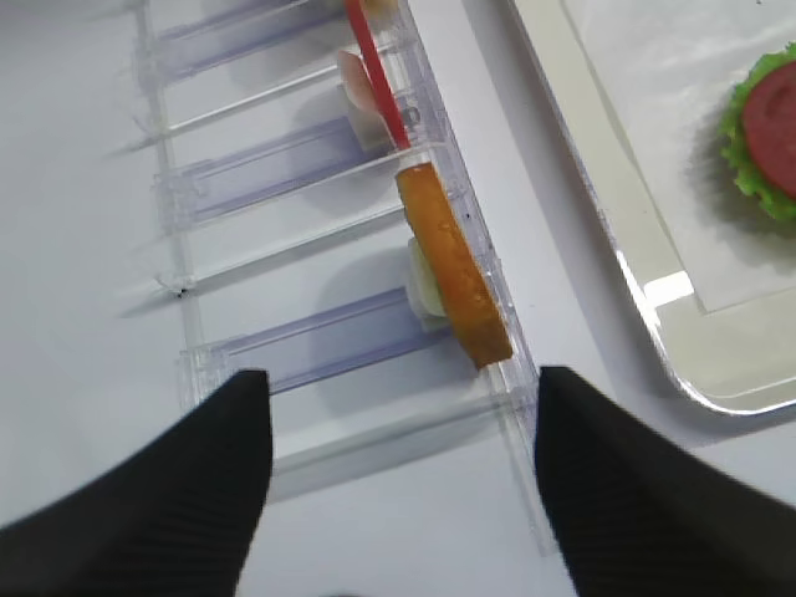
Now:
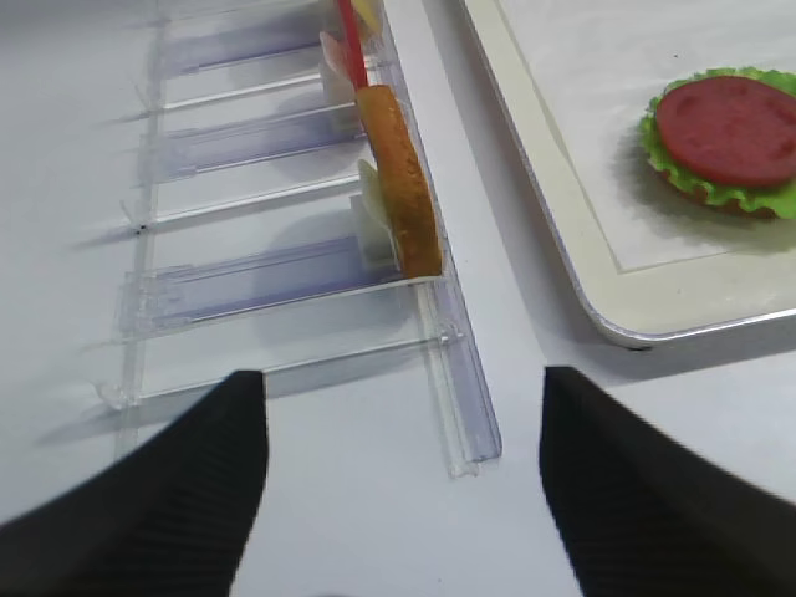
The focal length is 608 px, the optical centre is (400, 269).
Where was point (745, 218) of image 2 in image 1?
out of view
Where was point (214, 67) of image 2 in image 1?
[213, 66]
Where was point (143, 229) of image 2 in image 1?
[184, 292]
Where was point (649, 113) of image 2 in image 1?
[732, 103]
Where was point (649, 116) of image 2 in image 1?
[732, 107]
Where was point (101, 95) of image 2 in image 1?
[97, 117]
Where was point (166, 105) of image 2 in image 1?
[170, 125]
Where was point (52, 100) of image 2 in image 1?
[47, 128]
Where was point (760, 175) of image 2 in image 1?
out of view
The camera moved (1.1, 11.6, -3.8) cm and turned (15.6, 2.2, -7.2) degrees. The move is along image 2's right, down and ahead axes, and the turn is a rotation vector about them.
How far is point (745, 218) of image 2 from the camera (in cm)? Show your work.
Match in image 1: out of view, so can't triangulate
Depth ≈ 33.1 cm
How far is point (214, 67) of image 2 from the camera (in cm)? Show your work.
Match in image 1: (213, 66)
Lens distortion: small
Without the rotation = (213, 66) rotated by (-15.6, -2.2, 7.2) degrees = (214, 215)
Shift in y = 215 - 67 = 148 px
Pixels from centre = 215 - 269 = -54 px
Depth = (focal length · move down - pixels from centre · move ahead) / shift = (608 · 11.6 - (-54) · (-3.8)) / 148 = (7052.8 - 205.2) / 148 = 6847.6 / 148 = 46.3 cm
